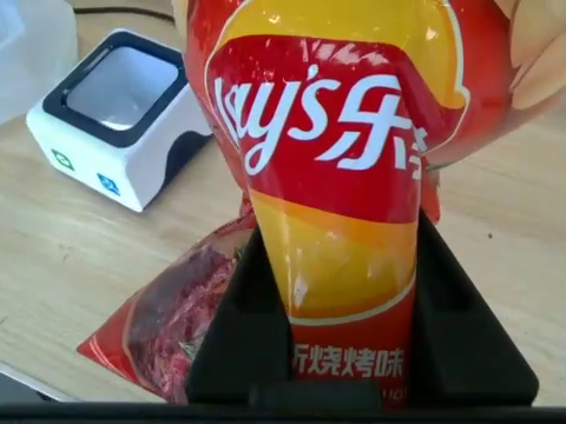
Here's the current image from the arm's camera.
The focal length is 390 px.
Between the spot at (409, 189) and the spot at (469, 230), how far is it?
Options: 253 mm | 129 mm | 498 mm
253 mm
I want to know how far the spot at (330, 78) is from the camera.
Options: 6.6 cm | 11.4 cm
6.6 cm
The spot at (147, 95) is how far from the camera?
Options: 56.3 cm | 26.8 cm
26.8 cm
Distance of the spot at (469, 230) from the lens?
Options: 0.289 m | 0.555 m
0.289 m
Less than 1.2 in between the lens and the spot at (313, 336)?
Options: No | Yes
No
